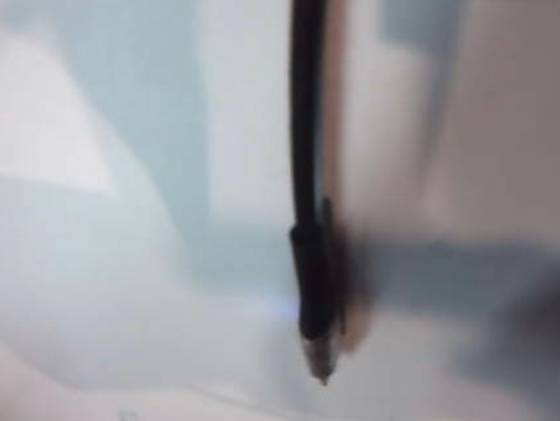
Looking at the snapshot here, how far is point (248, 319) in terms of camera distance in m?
0.13

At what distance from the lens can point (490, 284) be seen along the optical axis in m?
0.10

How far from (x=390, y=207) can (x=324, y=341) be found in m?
0.03

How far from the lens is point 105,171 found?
0.11 meters

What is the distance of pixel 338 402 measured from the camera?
0.16 m

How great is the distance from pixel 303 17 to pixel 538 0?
0.084 feet

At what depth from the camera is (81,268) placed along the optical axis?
0.447 ft

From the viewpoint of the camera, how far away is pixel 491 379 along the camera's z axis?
0.12 meters

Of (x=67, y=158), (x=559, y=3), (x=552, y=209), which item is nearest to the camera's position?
(x=559, y=3)

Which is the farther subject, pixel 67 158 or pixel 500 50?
pixel 67 158

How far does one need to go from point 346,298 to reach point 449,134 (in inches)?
1.89

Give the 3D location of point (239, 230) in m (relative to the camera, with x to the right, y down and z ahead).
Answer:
(-0.007, 0.004, 0.108)

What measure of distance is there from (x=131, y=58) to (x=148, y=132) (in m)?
0.01

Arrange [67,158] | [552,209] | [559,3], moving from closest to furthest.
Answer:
[559,3], [552,209], [67,158]

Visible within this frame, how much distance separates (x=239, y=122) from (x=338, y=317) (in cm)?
4.8

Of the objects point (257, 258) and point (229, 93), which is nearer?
point (229, 93)

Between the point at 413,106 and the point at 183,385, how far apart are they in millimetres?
127

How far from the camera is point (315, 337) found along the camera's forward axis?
0.11m

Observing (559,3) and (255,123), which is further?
(255,123)

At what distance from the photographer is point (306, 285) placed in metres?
0.10

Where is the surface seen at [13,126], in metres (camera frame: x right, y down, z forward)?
(-0.044, -0.014, 0.103)

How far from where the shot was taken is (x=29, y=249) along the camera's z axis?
0.445ft

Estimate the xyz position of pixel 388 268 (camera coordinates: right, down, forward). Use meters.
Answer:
(0.019, 0.010, 0.105)
